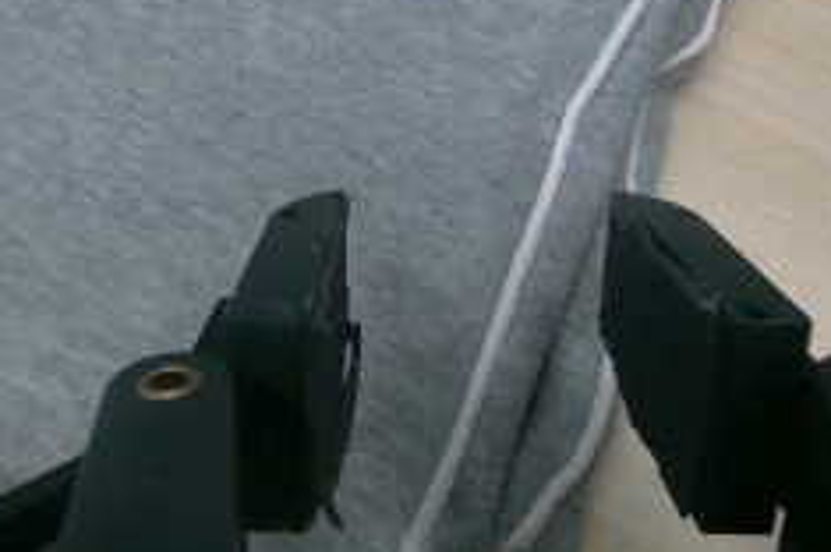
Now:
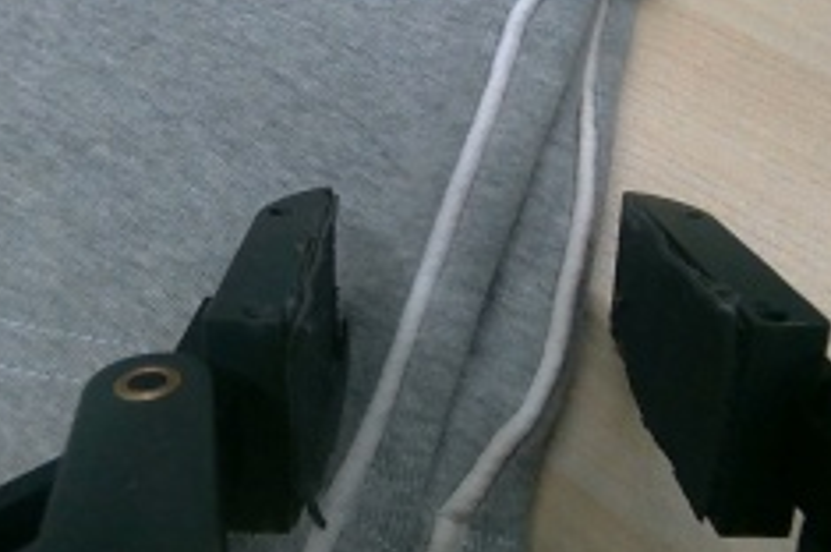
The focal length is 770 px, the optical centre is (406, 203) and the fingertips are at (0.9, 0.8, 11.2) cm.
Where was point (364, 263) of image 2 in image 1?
[432, 317]
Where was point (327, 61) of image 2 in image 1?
[399, 140]
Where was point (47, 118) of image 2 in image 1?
[152, 182]
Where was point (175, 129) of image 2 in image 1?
[264, 195]
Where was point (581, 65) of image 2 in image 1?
[627, 154]
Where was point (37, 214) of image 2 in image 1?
[141, 266]
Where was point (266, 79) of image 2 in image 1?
[345, 154]
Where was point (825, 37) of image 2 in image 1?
out of view
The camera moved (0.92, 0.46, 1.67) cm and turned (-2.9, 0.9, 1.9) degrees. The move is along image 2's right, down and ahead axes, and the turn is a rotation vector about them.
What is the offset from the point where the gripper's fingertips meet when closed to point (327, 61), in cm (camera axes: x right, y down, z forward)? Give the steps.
Same point in image 1: (399, 140)
Lens distortion: small
With the camera's turn undone = (399, 140) rotated by (2.9, -0.9, -1.9) degrees = (384, 101)
Parallax in x = 384 − 327 = 57 px
Pixels from centre = 384 − 406 = -22 px
Depth = (focal length × move right − pixels from centre × move ahead) ÷ parallax = (770 × 0.92 − (-22) × 1.67) ÷ 57 = (708.4 − (-36.74)) ÷ 57 = 745.14 ÷ 57 = 13.1 cm
Right of the camera = (x − centre x) × depth ÷ focal length = (327 − 406) × 13.1 ÷ 770 = -1.3 cm
Down from the camera = (y − centre y) × depth ÷ focal length = (61 − 203) × 13.1 ÷ 770 = -2.4 cm
Offset = (right, down, depth) − fingertips = (-1.3, -2.4, 13.1) − (0.9, 0.8, 11.2) = (-2.2, -3.2, 1.9) cm
Between the fingers? no
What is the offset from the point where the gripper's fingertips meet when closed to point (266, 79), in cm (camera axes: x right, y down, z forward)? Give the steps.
Same point in image 1: (345, 154)
Lens distortion: small
With the camera's turn undone = (345, 154) rotated by (2.9, -0.9, -1.9) degrees = (330, 117)
Parallax in x = 330 − 266 = 64 px
Pixels from centre = 330 − 406 = -76 px
Depth = (focal length × move right − pixels from centre × move ahead) ÷ parallax = (770 × 0.92 − (-76) × 1.67) ÷ 64 = (708.4 − (-126.92)) ÷ 64 = 835.32 ÷ 64 = 13.1 cm
Right of the camera = (x − centre x) × depth ÷ focal length = (266 − 406) × 13.1 ÷ 770 = -2.4 cm
Down from the camera = (y − centre y) × depth ÷ focal length = (79 − 203) × 13.1 ÷ 770 = -2.1 cm
Offset = (right, down, depth) − fingertips = (-2.4, -2.1, 13.1) − (0.9, 0.8, 11.2) = (-3.3, -2.9, 1.9) cm
Between the fingers? no
